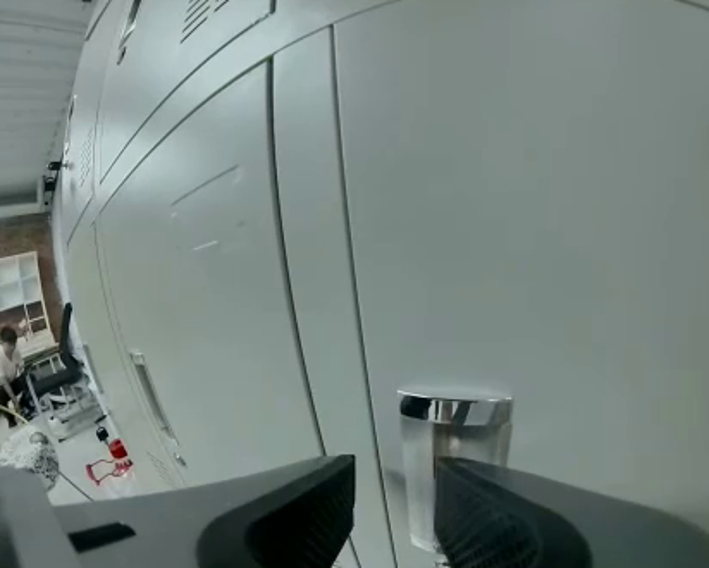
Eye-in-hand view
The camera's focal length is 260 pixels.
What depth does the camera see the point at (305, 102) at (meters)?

It's roughly 0.10 m from the lens.

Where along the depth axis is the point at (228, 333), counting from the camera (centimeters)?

Maybe 14 cm.

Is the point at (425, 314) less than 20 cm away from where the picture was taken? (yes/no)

Yes

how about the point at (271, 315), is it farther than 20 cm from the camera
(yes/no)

No

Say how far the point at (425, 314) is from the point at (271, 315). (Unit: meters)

Close to 0.07 m.

